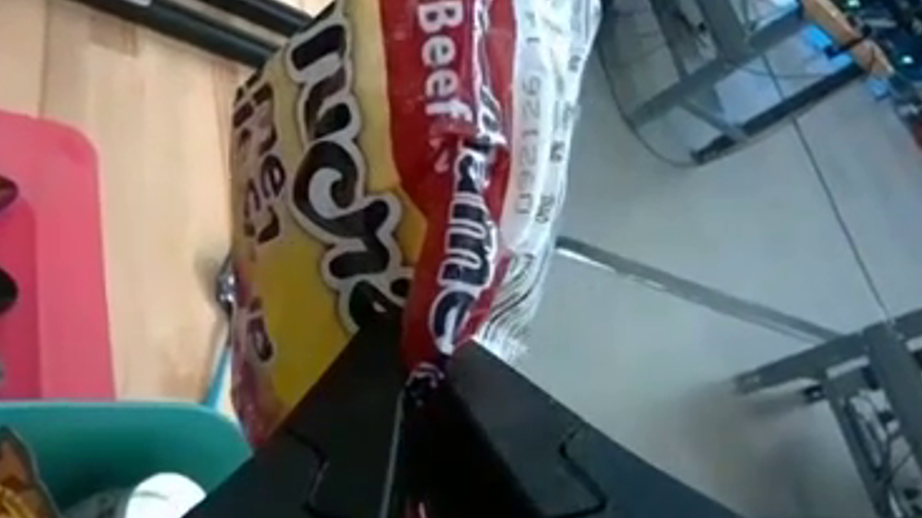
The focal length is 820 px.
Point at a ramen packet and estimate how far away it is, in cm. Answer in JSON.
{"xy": [403, 116], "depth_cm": 10.9}
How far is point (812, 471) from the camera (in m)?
2.996
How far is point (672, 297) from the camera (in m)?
2.922
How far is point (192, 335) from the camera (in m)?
0.542
